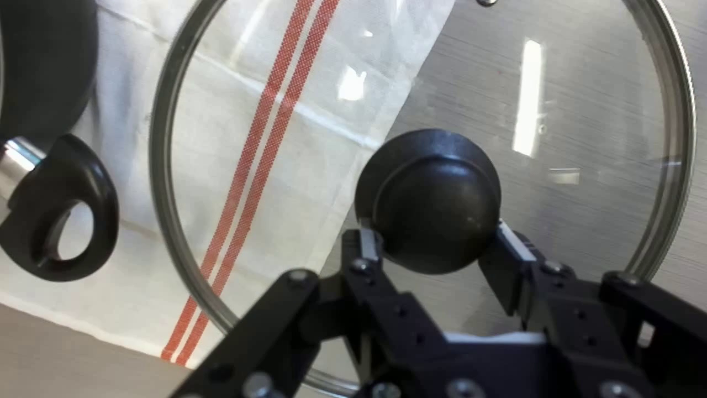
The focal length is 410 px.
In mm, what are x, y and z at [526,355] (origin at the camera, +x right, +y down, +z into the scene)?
(40, 36, 93)

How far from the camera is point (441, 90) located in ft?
0.964

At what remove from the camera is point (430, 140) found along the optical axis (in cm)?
16.6

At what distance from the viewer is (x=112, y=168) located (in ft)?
1.030

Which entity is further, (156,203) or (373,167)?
(156,203)

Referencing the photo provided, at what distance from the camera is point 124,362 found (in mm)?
397

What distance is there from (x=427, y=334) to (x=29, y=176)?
0.224m

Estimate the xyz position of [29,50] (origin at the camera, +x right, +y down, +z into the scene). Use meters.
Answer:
(-0.211, -0.097, 0.264)

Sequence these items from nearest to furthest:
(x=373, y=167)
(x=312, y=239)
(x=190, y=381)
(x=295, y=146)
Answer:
1. (x=190, y=381)
2. (x=373, y=167)
3. (x=295, y=146)
4. (x=312, y=239)

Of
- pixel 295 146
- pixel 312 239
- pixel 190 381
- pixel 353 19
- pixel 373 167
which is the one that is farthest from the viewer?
pixel 312 239

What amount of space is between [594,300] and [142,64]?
30.4 cm

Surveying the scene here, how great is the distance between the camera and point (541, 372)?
0.288ft

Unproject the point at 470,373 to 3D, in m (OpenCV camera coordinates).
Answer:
(0.022, 0.033, 0.076)

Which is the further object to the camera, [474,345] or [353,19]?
[353,19]

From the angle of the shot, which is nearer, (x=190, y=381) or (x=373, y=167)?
(x=190, y=381)

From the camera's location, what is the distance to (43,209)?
0.695 feet

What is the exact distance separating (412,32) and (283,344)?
0.791ft

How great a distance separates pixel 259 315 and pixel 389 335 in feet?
0.111

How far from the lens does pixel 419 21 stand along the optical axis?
0.901ft

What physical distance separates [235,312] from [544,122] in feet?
1.005

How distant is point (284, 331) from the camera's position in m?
0.097

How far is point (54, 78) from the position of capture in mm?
268

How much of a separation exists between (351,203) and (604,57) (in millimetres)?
211
